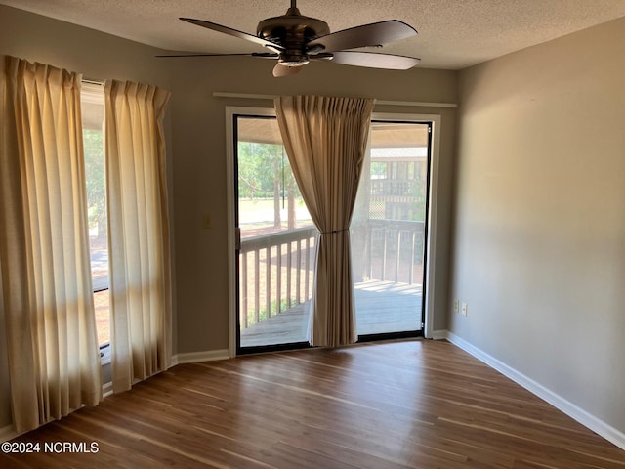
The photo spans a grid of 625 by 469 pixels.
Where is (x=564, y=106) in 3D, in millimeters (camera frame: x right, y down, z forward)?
(1573, -794, 2795)

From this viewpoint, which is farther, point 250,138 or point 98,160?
point 250,138

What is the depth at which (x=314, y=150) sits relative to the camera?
350 cm

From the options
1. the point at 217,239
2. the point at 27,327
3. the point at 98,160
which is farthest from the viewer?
the point at 217,239

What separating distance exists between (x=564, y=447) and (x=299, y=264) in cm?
222

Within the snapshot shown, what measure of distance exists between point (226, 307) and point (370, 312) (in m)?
1.31

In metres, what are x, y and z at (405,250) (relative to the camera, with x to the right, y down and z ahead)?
(0.84, 0.14, 4.03)

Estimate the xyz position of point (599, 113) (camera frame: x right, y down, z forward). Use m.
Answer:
(1.65, -0.69, 2.57)

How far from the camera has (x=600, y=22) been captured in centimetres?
254

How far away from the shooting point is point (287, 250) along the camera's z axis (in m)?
3.77

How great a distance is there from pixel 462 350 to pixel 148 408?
2.53m

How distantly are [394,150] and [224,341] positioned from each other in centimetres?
214

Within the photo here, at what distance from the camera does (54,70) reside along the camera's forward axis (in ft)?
7.99

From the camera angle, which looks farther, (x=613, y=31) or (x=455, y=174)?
(x=455, y=174)

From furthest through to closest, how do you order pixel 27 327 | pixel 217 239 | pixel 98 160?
pixel 217 239, pixel 98 160, pixel 27 327

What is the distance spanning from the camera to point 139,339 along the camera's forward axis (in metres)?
3.14

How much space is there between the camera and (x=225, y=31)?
1576 mm

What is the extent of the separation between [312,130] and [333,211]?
656 millimetres

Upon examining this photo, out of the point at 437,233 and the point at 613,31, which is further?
the point at 437,233

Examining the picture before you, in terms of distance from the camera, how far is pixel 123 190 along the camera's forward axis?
293 cm

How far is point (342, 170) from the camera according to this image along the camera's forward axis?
3572mm

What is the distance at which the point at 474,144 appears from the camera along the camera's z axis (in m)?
3.66

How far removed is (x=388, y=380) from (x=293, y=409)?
792 mm
